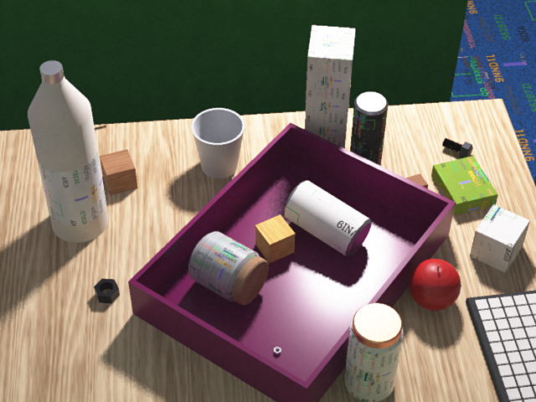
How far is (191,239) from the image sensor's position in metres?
1.55

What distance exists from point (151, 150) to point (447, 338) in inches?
23.18

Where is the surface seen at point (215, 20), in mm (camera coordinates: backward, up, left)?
(-2020, 349, 101)

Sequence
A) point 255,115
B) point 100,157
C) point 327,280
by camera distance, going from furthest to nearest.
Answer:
point 255,115 → point 100,157 → point 327,280

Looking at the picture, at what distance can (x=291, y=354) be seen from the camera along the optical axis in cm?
146.4

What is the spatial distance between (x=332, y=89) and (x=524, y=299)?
0.43 meters

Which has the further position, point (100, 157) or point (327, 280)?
point (100, 157)

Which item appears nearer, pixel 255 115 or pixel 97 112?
pixel 255 115

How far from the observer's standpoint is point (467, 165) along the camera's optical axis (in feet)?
5.53

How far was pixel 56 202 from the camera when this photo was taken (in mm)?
1543

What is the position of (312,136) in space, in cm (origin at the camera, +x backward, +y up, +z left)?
(-165.9, 10.2, -7.1)

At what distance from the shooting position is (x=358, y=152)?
1.68 m

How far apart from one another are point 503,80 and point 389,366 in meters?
2.10

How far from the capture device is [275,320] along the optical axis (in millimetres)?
1504

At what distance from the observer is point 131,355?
1.47 metres

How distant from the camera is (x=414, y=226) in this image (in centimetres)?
162.7

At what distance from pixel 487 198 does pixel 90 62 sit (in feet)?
2.81
